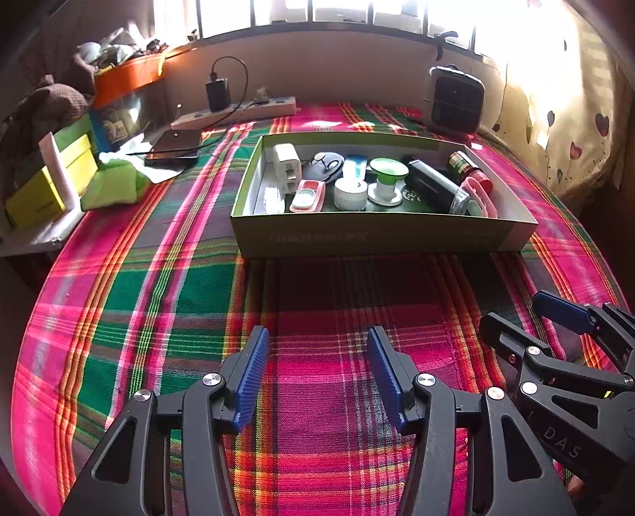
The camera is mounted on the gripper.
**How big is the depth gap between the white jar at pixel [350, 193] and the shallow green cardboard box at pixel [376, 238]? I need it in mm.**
About 27mm

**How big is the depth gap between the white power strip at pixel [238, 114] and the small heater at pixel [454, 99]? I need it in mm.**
About 78mm

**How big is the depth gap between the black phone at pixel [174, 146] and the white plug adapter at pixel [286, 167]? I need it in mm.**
About 83mm

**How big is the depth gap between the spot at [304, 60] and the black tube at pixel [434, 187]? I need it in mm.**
About 236mm

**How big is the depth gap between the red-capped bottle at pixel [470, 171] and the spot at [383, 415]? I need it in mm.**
About 101mm

